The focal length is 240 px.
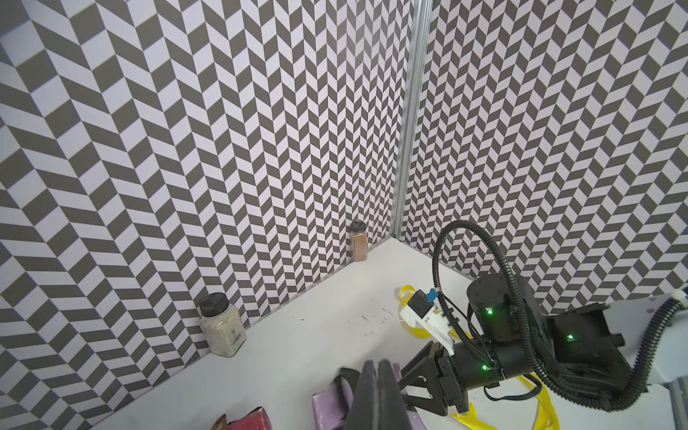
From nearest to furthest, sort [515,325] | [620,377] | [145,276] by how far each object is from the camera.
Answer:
[620,377] < [515,325] < [145,276]

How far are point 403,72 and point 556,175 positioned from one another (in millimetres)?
430

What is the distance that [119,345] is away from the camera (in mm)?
376

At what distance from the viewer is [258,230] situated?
0.484 m

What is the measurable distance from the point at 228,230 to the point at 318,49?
34.5 cm

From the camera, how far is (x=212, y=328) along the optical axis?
42.8 cm

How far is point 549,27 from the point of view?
455mm

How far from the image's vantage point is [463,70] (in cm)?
57.4

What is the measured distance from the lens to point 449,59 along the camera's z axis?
588 millimetres

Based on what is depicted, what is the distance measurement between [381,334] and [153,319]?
1.375ft

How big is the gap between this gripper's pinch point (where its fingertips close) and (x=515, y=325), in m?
0.274

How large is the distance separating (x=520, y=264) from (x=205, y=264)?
28.80 inches

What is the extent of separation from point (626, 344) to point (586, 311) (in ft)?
0.121

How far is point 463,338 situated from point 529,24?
1.863ft

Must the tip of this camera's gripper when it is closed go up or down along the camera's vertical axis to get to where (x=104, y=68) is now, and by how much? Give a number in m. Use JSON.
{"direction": "up", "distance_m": 0.211}

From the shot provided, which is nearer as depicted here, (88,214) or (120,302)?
(88,214)

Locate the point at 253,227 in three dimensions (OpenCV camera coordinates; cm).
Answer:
(-21.0, 0.3, 47.4)

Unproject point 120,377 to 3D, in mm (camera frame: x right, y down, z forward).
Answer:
(-395, 232, 394)

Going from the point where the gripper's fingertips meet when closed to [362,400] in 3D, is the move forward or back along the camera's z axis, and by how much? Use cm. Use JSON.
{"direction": "back", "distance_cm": 2.5}

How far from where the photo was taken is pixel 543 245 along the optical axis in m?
0.589

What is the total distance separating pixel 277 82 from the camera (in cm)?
40.2

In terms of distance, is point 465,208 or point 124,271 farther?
point 465,208

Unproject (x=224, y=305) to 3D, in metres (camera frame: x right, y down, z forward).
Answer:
(-0.242, 0.134, 0.428)

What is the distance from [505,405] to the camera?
1.385 feet

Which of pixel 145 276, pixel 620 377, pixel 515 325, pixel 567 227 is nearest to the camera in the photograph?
pixel 620 377

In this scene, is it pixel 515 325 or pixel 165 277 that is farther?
pixel 165 277

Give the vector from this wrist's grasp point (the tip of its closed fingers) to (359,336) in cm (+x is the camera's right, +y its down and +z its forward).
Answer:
(-0.1, 17.4, 42.7)
